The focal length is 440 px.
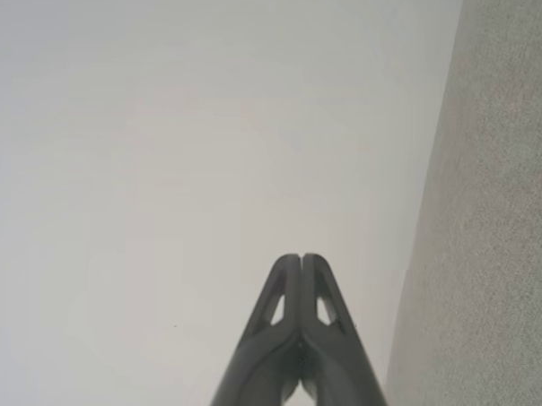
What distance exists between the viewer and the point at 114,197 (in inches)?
25.04

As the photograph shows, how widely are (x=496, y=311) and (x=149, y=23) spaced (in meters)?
0.505

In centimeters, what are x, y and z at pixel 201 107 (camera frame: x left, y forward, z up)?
(9.0, 59.1, 12.4)

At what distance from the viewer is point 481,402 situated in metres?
0.252

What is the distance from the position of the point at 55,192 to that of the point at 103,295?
16.8 cm

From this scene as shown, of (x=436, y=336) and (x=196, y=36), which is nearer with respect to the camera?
(x=436, y=336)

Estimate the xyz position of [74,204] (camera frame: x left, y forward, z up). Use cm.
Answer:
(27.2, 63.4, -0.2)

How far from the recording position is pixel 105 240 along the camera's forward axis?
2.157 feet

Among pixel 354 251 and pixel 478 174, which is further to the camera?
pixel 354 251

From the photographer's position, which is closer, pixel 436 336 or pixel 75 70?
pixel 436 336

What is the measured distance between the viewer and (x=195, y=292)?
69.1 centimetres

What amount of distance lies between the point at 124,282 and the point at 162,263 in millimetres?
67

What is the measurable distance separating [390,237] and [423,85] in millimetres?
219

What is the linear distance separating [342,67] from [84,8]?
0.319 meters

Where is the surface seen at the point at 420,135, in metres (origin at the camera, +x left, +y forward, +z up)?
(-0.202, 0.593, 0.092)

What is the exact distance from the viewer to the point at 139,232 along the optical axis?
2.152 ft

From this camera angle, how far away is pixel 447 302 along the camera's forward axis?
310mm

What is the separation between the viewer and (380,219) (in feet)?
2.095

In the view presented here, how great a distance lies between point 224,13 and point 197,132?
15.0 cm

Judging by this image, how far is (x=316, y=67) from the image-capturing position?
1.862ft

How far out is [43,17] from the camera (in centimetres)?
55.0
